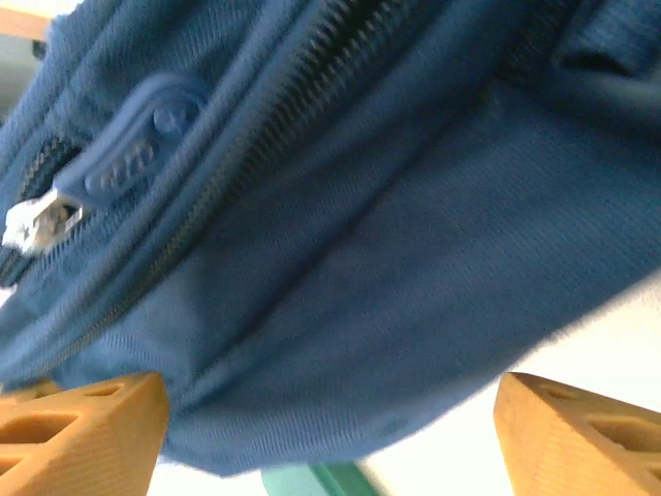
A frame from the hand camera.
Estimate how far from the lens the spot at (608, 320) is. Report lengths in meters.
Somewhere near 0.13 meters.
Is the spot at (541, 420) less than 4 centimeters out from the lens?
no
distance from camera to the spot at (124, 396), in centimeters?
8 centimeters or so.
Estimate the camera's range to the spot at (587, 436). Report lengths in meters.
I'd estimate 0.06 meters.
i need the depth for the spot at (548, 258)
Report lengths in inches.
3 inches from the camera.
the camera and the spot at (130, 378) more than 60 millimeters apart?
yes
